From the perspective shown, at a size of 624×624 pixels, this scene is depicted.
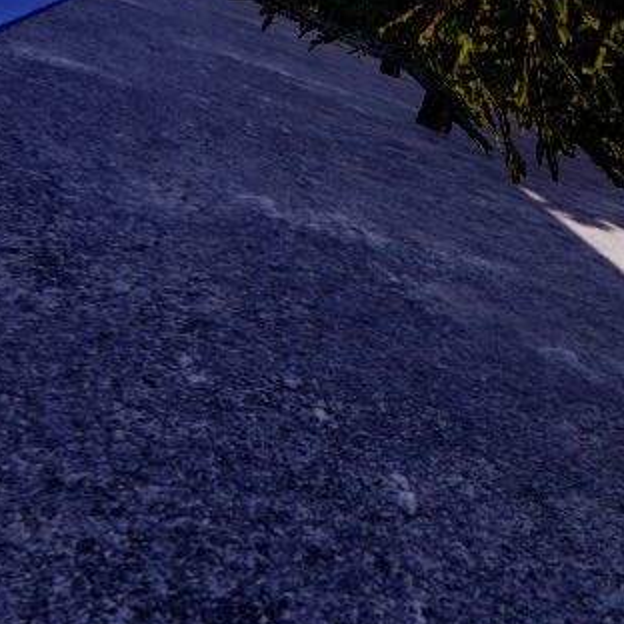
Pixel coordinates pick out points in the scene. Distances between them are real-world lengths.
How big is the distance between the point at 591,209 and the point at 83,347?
15.7 ft

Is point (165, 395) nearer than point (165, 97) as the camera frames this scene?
Yes

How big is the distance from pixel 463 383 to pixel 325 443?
65cm

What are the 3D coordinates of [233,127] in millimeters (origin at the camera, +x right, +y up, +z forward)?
(-475, 1227, 4486)

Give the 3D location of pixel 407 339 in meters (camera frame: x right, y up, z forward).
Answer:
(0.36, -0.10, 2.33)

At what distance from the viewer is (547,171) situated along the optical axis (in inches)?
257

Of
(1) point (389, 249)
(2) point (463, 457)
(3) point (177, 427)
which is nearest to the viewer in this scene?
(3) point (177, 427)

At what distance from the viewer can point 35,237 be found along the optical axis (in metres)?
2.38

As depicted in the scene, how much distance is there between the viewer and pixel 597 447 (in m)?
1.95

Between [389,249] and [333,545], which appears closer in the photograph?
[333,545]

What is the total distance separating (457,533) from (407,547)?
0.49 ft

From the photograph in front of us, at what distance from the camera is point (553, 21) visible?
4.61 meters

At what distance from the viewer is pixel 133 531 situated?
4.39 feet

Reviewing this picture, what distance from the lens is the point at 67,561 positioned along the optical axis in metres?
1.25

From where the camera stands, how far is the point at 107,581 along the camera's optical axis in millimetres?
1229

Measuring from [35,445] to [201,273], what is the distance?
3.39 feet

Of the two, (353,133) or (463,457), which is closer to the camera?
(463,457)

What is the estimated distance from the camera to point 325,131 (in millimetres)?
5191

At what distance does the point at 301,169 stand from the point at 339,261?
135 centimetres

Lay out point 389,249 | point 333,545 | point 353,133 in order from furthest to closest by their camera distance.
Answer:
point 353,133
point 389,249
point 333,545

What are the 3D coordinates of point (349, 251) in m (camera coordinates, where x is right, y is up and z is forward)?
(0.19, 0.28, 2.98)

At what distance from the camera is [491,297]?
2.90m

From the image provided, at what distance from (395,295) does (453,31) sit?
3579 mm
